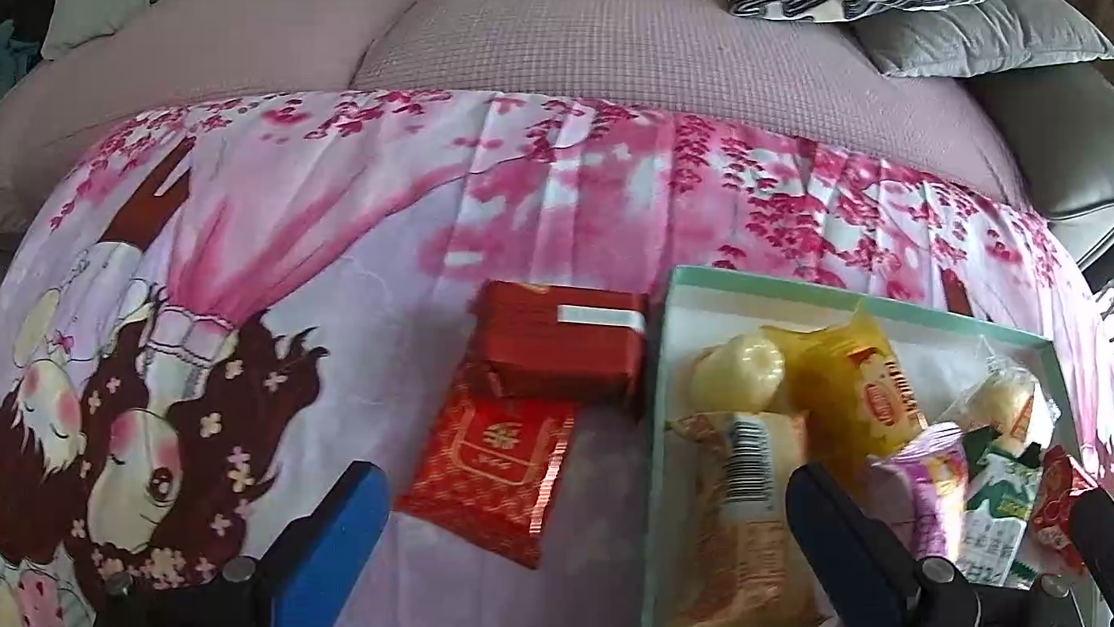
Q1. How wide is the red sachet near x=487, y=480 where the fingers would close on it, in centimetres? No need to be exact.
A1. 5cm

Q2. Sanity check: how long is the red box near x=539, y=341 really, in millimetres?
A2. 68mm

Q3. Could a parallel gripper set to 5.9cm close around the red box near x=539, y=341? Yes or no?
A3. Yes

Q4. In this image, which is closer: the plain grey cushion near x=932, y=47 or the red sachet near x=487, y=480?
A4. The red sachet

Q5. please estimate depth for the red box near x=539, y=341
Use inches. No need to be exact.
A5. 7in

